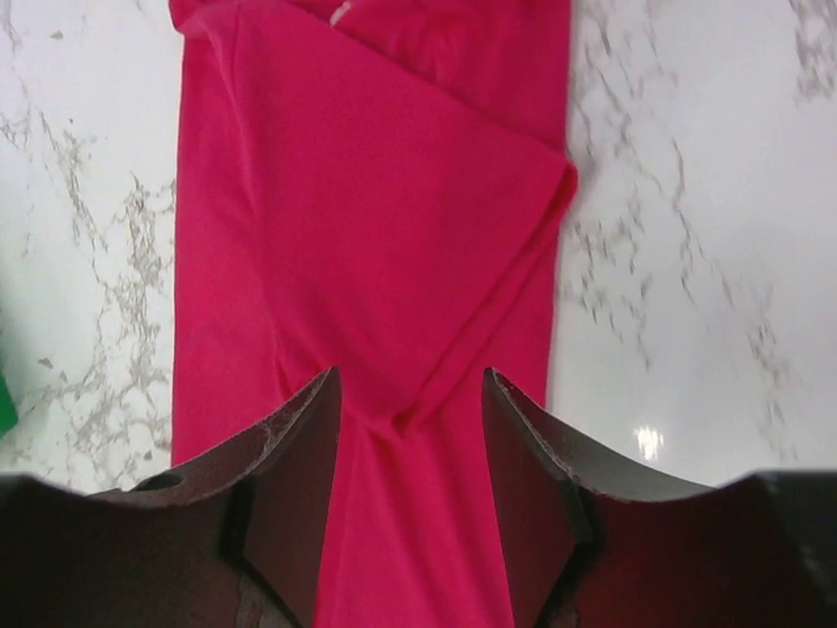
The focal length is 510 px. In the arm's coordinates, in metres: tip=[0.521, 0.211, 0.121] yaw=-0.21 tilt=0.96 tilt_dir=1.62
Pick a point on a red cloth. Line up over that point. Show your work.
Red cloth: at (375, 177)
Going straight down, the gripper lands at: (481, 368)
Error right in the image ≈ -0.051 m
Error up in the image ≈ 0.096 m
Image right, in the arm's axes = (cos(yaw), sin(yaw)) = (cos(-0.21), sin(-0.21)) = (0.978, -0.208)
Image up, in the arm's axes = (-sin(yaw), cos(yaw)) = (0.208, 0.978)
Move = error right * image right + error up * image up = -0.051 * (0.978, -0.208) + 0.096 * (0.208, 0.978) = (-0.030, 0.104) m
New position = tip + move = (0.521, 0.211) + (-0.030, 0.104) = (0.491, 0.315) m
Distance to move = sqrt((-0.030)^2 + 0.104^2) = 0.108 m
Lined up before the move (within 0.02 m)? 0.108 >= 0.02, so no
